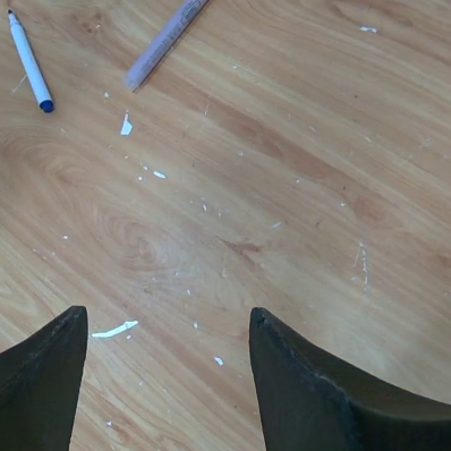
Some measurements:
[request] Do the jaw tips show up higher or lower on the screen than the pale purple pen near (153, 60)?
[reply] lower
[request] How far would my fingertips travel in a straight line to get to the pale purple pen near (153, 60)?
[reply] about 20.5cm
